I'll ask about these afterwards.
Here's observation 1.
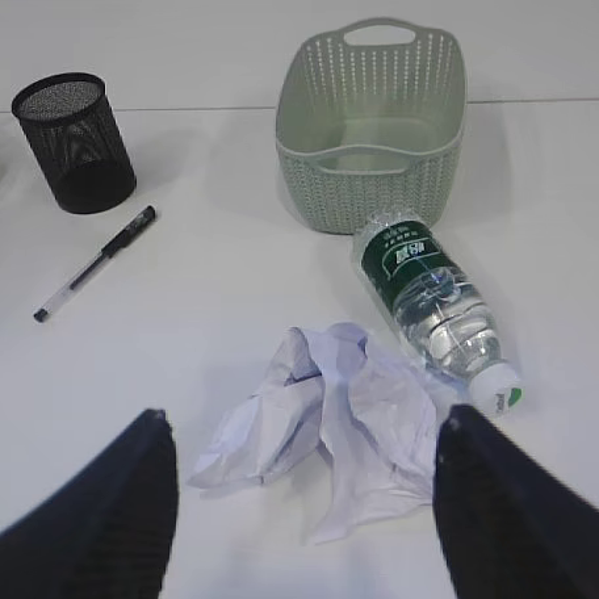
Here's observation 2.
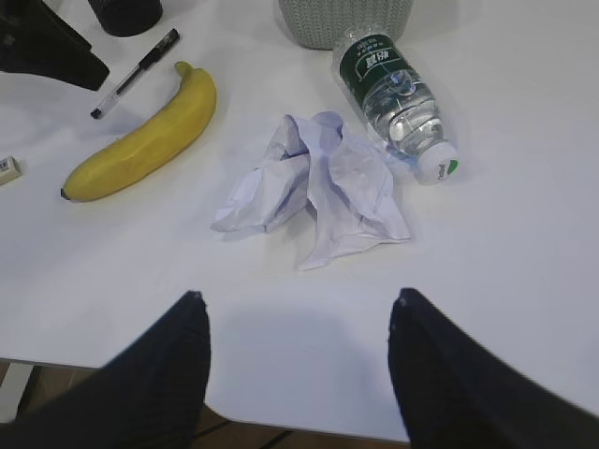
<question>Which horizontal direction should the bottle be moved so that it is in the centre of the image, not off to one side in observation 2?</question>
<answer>Left.</answer>
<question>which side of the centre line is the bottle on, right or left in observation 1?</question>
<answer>Right.</answer>
